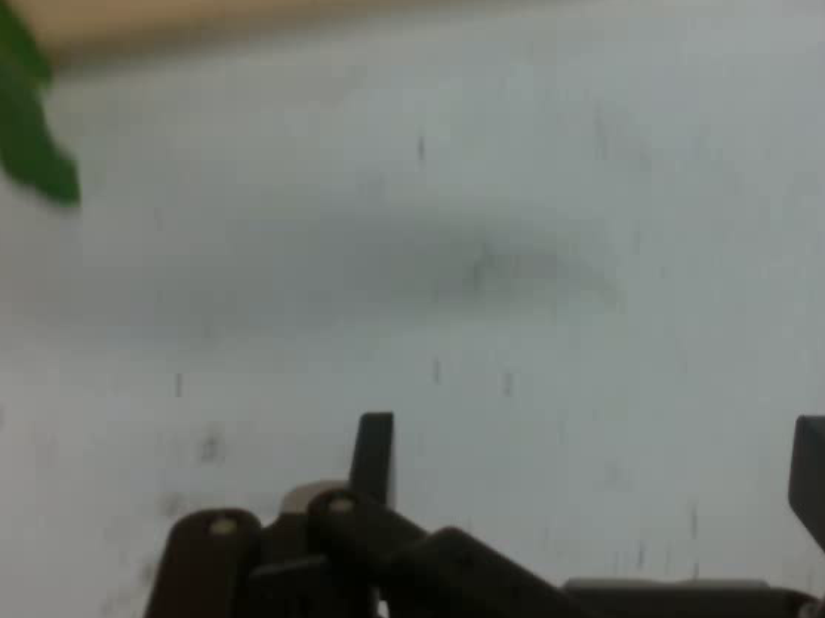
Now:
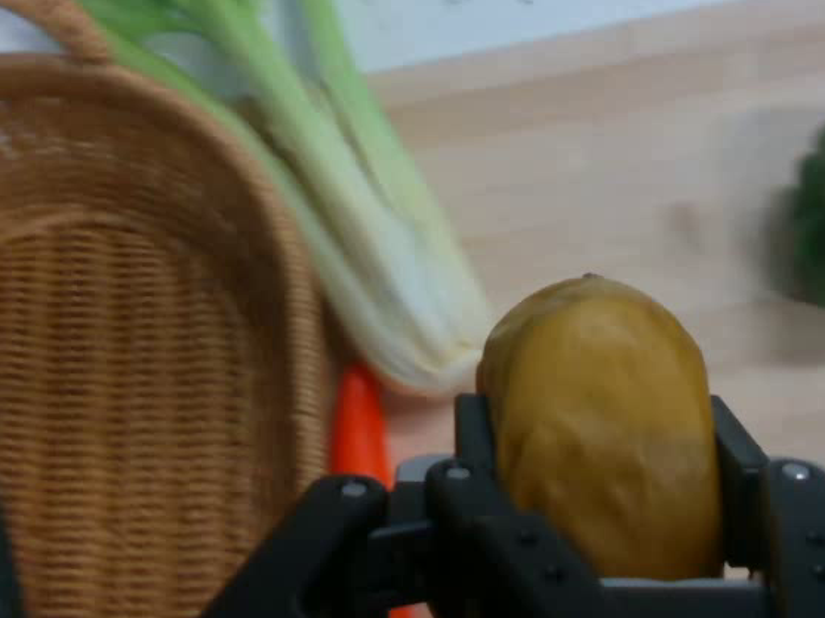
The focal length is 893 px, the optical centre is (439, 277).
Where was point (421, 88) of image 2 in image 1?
out of view
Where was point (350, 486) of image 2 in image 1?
on the gripper
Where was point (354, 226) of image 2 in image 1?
out of view
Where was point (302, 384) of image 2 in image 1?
out of view
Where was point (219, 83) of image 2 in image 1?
out of view
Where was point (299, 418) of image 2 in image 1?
out of view
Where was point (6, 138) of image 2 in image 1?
out of view
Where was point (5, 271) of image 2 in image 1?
out of view
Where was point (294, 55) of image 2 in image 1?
out of view
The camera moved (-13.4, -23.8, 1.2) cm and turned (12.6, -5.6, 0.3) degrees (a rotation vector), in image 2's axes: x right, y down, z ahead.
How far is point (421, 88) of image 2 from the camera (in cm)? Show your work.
Same point in image 1: out of view, so can't triangulate
Depth ≈ 44.0 cm
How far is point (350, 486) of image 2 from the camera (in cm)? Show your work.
Same point in image 1: it moves with the camera, so can't triangulate
Depth ≈ 13.1 cm
